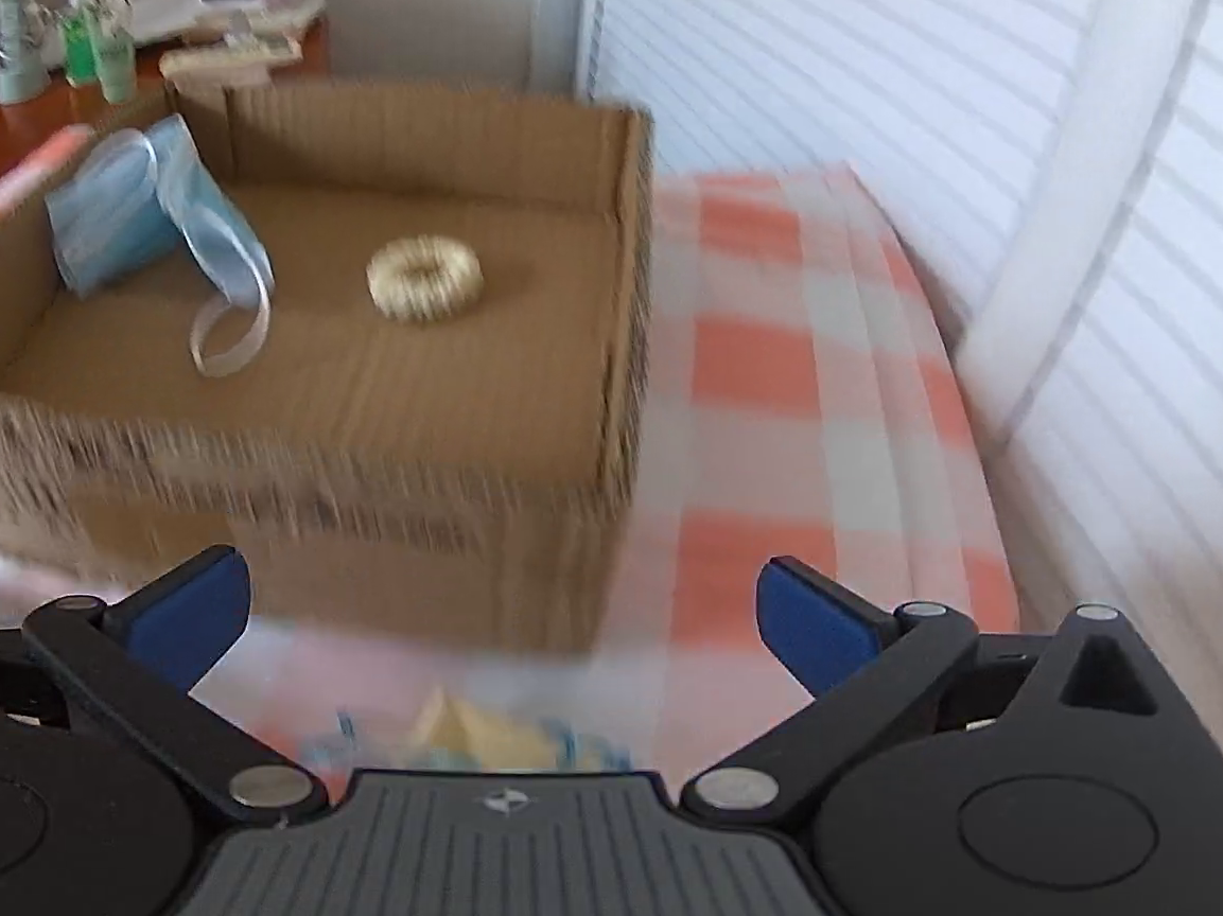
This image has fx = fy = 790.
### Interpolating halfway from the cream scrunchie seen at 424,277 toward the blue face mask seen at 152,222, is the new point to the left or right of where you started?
Left.

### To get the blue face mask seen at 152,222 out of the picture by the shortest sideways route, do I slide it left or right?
Left.

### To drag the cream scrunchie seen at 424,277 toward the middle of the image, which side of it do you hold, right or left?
Right.

